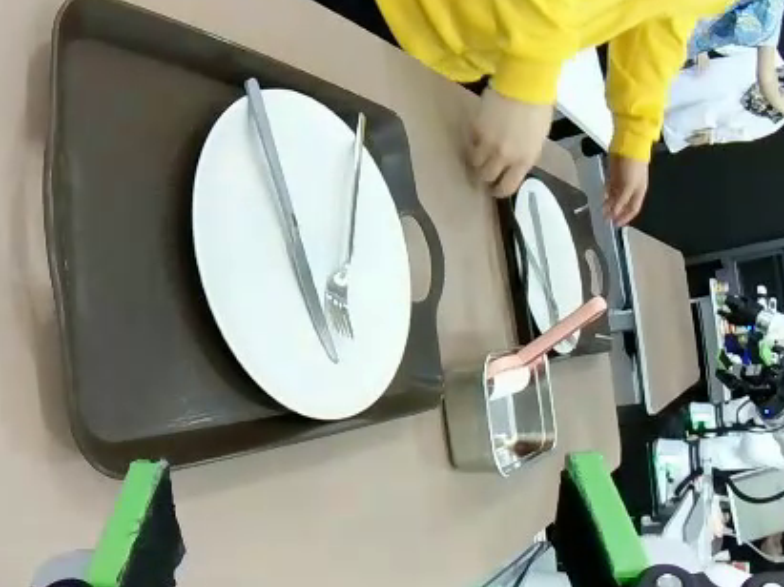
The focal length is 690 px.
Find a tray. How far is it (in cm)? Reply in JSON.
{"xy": [157, 385], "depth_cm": 40.6}
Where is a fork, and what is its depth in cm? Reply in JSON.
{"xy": [340, 283], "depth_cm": 55.4}
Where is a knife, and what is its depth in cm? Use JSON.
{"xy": [258, 115], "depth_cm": 48.8}
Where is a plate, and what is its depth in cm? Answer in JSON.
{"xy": [254, 300], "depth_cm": 46.8}
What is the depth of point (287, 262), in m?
0.51
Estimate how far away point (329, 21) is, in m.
0.63
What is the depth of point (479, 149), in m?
0.80
